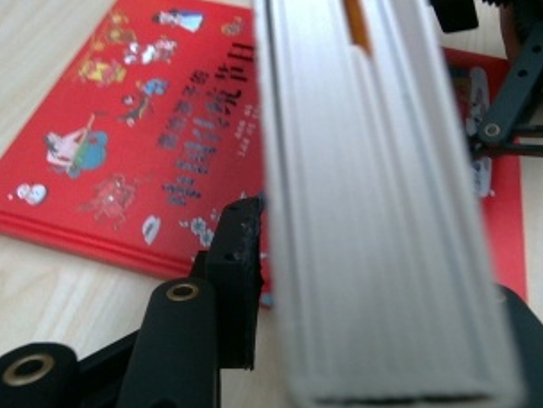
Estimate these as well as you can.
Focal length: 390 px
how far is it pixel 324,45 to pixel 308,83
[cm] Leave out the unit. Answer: 1.2
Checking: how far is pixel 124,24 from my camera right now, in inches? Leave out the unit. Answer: 9.2
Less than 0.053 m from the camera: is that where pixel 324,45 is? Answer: no
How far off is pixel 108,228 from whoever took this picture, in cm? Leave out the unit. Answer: 17.0
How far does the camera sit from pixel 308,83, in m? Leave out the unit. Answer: 0.098
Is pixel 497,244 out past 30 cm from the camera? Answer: no
